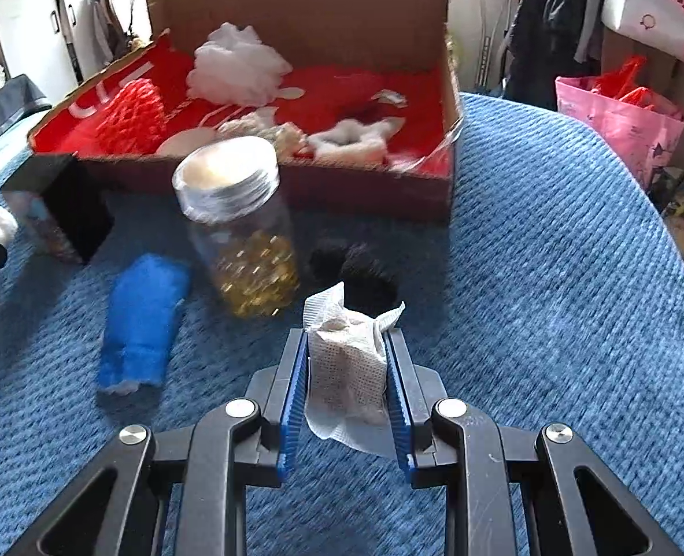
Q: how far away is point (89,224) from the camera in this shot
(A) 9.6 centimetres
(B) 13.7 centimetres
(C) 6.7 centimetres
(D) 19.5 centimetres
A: D
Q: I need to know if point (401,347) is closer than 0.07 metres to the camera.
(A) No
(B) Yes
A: A
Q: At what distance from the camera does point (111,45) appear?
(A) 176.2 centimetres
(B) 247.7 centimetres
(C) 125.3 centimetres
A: C
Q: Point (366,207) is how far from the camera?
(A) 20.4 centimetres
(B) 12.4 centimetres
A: A
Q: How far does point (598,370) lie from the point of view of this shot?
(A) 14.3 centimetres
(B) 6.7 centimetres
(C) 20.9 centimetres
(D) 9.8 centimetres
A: A
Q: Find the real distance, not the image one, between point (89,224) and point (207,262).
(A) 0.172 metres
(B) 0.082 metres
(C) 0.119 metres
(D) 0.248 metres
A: C
